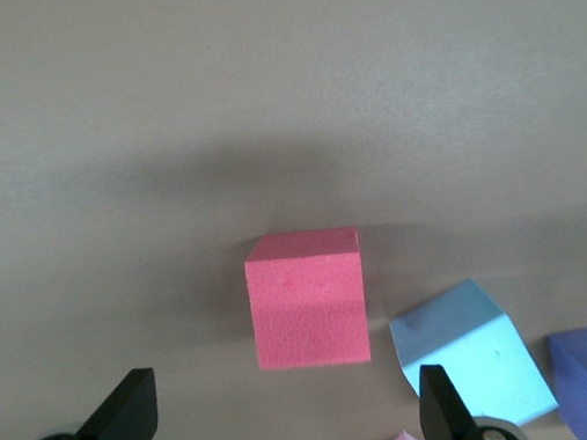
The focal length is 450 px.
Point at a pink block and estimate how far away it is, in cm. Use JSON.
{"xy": [303, 276], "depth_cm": 22.7}
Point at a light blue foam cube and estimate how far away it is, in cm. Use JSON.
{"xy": [460, 331], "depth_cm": 23.6}
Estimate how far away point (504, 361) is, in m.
0.230
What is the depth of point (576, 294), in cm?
28.0
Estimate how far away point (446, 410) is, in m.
0.119
